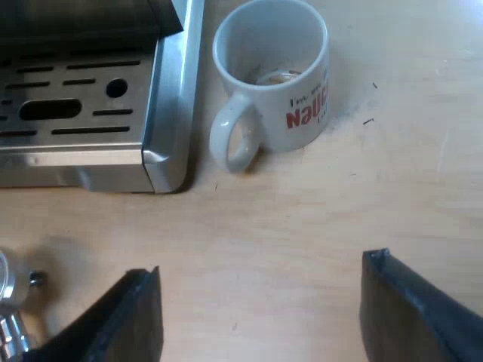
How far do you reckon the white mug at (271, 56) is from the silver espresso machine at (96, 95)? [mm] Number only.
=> 150
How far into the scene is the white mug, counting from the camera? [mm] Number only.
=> 395
